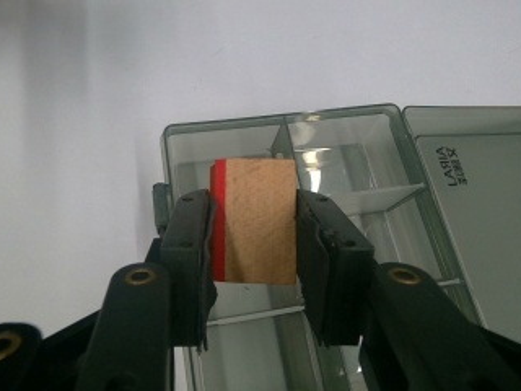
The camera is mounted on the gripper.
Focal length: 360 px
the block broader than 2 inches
No
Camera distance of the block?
3.3 inches
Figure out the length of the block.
1.2 inches
